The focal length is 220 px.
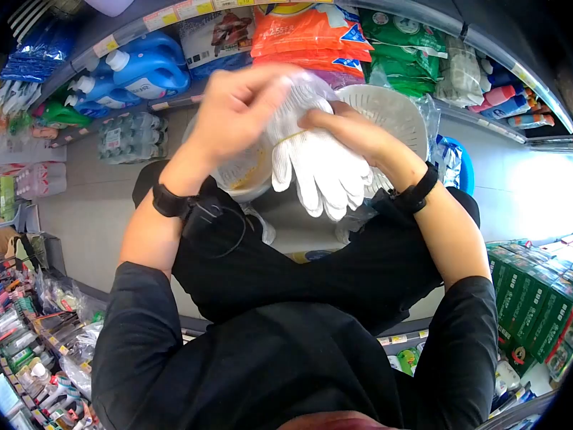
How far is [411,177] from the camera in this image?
0.25 m

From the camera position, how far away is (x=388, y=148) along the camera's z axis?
0.830 feet

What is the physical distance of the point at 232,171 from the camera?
2.157ft

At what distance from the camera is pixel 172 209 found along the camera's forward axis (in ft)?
0.83

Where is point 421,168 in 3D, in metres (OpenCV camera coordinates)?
(0.180, -0.060, 0.246)

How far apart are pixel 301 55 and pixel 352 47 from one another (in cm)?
13.7

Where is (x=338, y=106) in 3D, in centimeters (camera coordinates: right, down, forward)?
(8.1, -16.3, 29.6)

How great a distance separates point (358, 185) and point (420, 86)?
21.73 inches

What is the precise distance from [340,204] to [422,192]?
120 millimetres

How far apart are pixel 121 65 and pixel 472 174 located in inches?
47.23

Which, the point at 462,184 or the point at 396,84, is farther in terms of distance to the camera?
the point at 462,184

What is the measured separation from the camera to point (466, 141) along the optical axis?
1112mm

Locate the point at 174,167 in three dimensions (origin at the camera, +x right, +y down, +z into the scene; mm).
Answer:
(-131, -55, 230)

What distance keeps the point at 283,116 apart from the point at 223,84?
0.431 feet

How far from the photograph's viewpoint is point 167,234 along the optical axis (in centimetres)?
27.4

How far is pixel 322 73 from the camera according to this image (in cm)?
52.7

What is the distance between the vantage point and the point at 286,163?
311mm

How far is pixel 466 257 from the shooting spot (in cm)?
23.3

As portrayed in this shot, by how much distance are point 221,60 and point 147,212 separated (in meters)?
0.56
